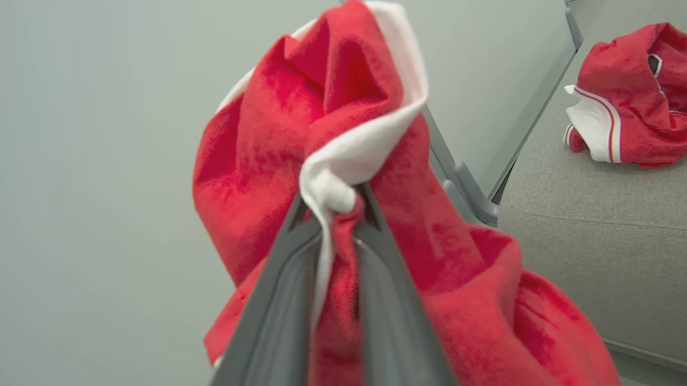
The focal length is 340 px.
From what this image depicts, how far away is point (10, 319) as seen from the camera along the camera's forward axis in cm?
35.7

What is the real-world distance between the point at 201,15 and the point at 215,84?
4.11 inches

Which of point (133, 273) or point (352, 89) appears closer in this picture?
point (352, 89)

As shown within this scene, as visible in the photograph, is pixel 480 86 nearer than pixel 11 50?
No

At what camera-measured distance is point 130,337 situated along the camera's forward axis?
44.0 cm

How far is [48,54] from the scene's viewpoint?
1.180 feet

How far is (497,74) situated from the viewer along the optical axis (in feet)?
3.176

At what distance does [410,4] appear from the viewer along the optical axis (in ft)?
2.415

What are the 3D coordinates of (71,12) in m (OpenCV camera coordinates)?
(-0.334, -0.221, 0.370)

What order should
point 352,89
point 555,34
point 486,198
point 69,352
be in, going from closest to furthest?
point 352,89, point 69,352, point 486,198, point 555,34

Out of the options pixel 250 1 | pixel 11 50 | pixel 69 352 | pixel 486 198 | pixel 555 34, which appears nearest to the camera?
pixel 11 50

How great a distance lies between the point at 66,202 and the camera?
15.09 inches

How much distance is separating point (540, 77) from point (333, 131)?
4.256 feet

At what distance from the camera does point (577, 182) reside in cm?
47.8

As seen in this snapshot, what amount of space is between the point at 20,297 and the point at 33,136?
0.185 meters

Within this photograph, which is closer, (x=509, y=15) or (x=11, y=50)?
(x=11, y=50)

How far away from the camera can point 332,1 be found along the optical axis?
0.610 metres

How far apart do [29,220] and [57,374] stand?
18.8 cm

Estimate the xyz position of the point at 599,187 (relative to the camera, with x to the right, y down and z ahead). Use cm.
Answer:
(33.5, -0.7, 45.4)

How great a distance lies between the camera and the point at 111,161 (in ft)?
1.347

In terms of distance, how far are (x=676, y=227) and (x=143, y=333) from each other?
0.656m

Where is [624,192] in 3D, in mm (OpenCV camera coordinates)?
(350, -1, 431)

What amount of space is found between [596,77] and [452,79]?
446 mm
